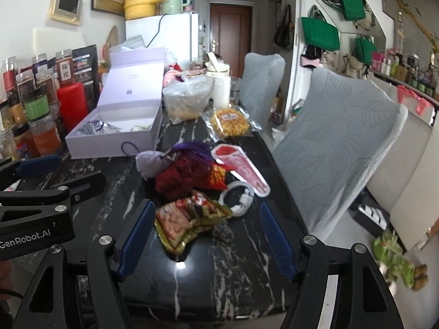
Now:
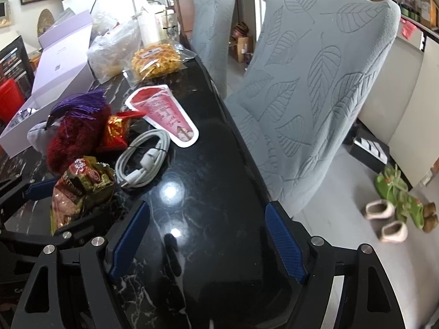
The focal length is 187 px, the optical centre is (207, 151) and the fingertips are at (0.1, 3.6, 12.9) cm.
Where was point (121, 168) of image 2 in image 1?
[222, 203]
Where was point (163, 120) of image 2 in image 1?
[245, 175]
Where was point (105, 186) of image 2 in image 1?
[221, 217]
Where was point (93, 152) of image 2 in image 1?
[197, 187]
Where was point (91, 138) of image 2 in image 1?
[201, 176]
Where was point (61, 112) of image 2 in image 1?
[179, 150]
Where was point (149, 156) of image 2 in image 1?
[246, 199]
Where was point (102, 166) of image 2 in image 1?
[214, 202]
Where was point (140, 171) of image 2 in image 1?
[240, 207]
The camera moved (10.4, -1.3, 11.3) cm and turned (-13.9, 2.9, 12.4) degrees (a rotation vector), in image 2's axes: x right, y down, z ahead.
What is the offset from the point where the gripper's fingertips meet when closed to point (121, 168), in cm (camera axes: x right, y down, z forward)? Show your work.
Match in image 1: (222, 203)
Lens distortion: too large to triangulate
Depth by eye: about 17.3 cm
Right of the camera: about -8.6 cm
Down from the camera: about 1.7 cm
From the fingertips = (right, down, depth) - fingertips = (-8.6, 1.7, 17.3) - (0.1, 3.6, 12.9) = (-8.7, -1.9, 4.4) cm
Between the fingers? no
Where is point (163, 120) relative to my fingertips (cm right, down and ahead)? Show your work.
Match in image 1: (245, 175)
Lens distortion: small
Without the rotation = (245, 175) rotated by (13.9, -2.9, -12.4) degrees = (235, 122)
Disparity in x = 235 - 163 = 72 px
Pixels from centre = 235 - 207 = 28 px
Depth = (focal length * move right - pixels from centre * move ahead) / disparity = (187 * 10.4 - 28 * 11.3) / 72 = (1944.8 - 316.4) / 72 = 1628.4 / 72 = 22.6 cm
Right of the camera: about -5.5 cm
Down from the camera: about -3.9 cm
From the fingertips = (right, down, depth) - fingertips = (-5.5, -3.9, 22.6) - (0.1, 3.6, 12.9) = (-5.6, -7.5, 9.7) cm
Between the fingers? no
